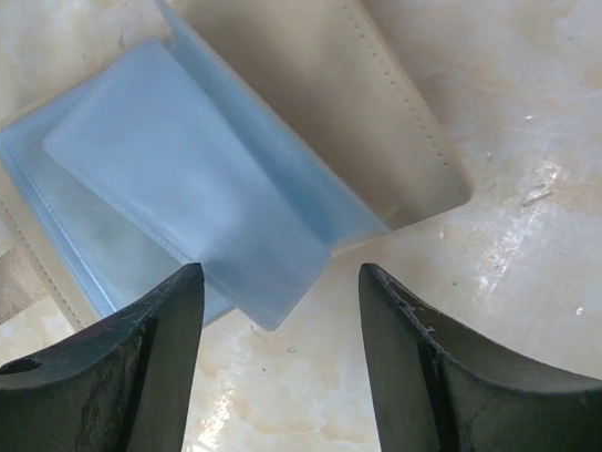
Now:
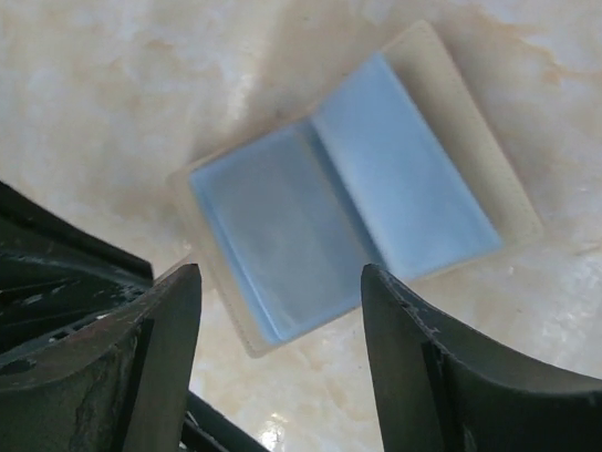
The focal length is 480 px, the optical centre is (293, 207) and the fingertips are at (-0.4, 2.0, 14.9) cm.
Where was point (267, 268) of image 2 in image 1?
[115, 259]
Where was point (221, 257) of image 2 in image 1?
[52, 249]
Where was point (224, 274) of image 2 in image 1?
[57, 271]
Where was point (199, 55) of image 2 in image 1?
out of view
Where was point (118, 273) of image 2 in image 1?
out of view
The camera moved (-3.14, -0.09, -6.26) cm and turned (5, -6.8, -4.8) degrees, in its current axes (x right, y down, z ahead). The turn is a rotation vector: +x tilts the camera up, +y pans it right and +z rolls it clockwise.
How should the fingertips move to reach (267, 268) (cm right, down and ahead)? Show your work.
Match in image 1: (115, 259)
Lens distortion: small
Corrected for the turn = (115, 259) rotated by (-5, 6.8, 4.8) degrees = (170, 287)
Shift in x = 170 - 267 = -97 px
Pixels from centre = 170 - 293 = -123 px
Depth = (focal length × move right - pixels from centre × move ahead) / shift = (480 × (-3.14) - (-123) × (-6.26)) / (-97) = (-1507.2 - 769.98) / (-97) = -2277.18 / (-97) = 23.5 cm
Right of the camera = (x - centre x) × depth / focal length = (267 - 293) × 23.5 / 480 = -1.3 cm
Down from the camera = (y - centre y) × depth / focal length = (268 - 207) × 23.5 / 480 = 3.0 cm
Offset = (right, down, depth) - fingertips = (-1.3, 3.0, 23.5) - (-0.4, 2.0, 14.9) = (-0.9, 1.0, 8.6) cm
Between the fingers? no
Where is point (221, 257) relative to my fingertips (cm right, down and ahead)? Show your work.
Match in image 1: (52, 249)
Lens distortion: small
Corrected for the turn = (52, 249) rotated by (-5, 6.8, 4.8) degrees = (114, 271)
Shift in x = 114 - 221 = -107 px
Pixels from centre = 114 - 293 = -179 px
Depth = (focal length × move right - pixels from centre × move ahead) / shift = (480 × (-3.14) - (-179) × (-6.26)) / (-107) = (-1507.2 - 1120.54) / (-107) = -2627.74 / (-107) = 24.6 cm
Right of the camera = (x - centre x) × depth / focal length = (221 - 293) × 24.6 / 480 = -3.7 cm
Down from the camera = (y - centre y) × depth / focal length = (257 - 207) × 24.6 / 480 = 2.6 cm
Offset = (right, down, depth) - fingertips = (-3.7, 2.6, 24.6) - (-0.4, 2.0, 14.9) = (-3.3, 0.6, 9.7) cm
Between the fingers? no
